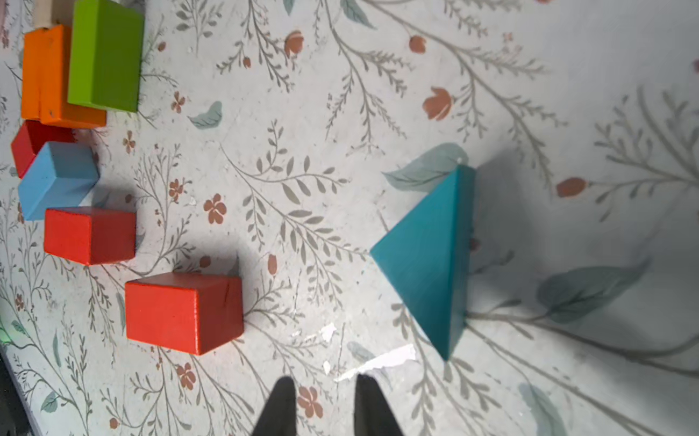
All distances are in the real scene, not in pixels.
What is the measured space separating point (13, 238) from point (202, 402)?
270 millimetres

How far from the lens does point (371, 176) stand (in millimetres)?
155

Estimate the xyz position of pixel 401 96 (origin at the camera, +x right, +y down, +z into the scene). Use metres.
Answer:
(0.021, -0.047, 0.147)

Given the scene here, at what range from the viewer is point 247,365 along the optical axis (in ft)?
0.632

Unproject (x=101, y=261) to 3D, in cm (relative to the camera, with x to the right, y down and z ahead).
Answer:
(-15.3, 2.4, 21.7)

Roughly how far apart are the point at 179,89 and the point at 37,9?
13.5 cm

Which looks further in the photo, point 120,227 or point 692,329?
point 120,227

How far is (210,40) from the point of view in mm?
196

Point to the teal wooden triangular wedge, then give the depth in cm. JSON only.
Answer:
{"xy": [429, 255], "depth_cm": 11.4}

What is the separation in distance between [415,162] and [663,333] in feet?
0.295

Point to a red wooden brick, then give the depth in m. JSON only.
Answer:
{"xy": [184, 312], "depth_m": 0.171}

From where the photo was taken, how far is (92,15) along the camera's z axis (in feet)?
0.653

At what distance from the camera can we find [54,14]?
0.227 meters

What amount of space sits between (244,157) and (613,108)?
0.156 m

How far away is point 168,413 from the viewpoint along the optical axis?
224 mm

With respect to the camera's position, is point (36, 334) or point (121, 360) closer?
point (121, 360)

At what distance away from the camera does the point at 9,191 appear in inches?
12.84

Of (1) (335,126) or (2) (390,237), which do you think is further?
(1) (335,126)

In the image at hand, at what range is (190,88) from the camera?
205 millimetres
